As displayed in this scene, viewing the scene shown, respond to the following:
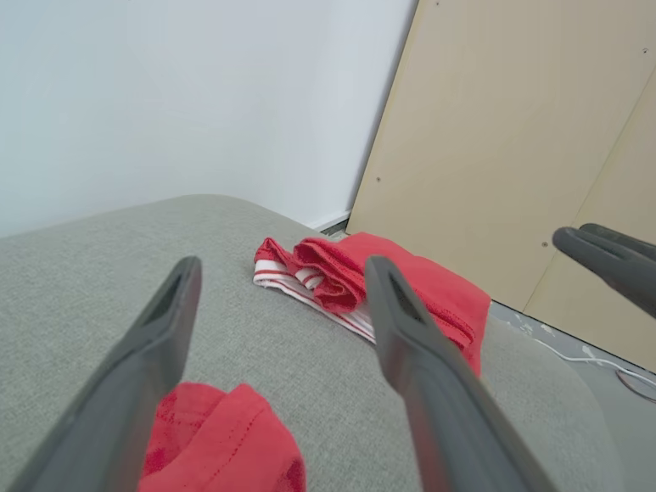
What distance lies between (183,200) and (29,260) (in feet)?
0.741

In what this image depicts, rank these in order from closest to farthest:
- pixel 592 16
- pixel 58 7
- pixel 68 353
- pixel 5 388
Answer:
pixel 5 388 → pixel 68 353 → pixel 58 7 → pixel 592 16

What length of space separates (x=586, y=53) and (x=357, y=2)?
496 millimetres

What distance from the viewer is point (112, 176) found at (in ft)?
1.730

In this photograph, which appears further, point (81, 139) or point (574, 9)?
point (574, 9)

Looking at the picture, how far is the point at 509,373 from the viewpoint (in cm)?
33.4

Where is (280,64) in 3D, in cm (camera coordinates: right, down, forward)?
(-8.6, -33.2, 74.1)

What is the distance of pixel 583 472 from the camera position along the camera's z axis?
0.262 metres

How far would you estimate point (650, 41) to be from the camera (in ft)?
2.846

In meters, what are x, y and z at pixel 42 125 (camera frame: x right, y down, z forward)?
(-0.314, -0.134, 0.416)

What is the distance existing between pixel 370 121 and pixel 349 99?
0.159 meters

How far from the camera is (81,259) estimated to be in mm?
301

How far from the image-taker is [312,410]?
0.753 feet

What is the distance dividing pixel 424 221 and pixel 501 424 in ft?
3.706

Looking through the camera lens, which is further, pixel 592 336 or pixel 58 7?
pixel 592 336

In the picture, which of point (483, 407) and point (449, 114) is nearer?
point (483, 407)

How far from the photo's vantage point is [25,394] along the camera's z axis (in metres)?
0.177

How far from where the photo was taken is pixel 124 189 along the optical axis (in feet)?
1.808

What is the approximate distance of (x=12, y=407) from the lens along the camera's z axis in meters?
0.169

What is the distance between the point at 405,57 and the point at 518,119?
307mm

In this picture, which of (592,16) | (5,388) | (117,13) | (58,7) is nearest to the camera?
(5,388)

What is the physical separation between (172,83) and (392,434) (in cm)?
52.6

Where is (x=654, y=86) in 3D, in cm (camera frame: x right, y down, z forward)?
(66.1, -32.6, 88.8)
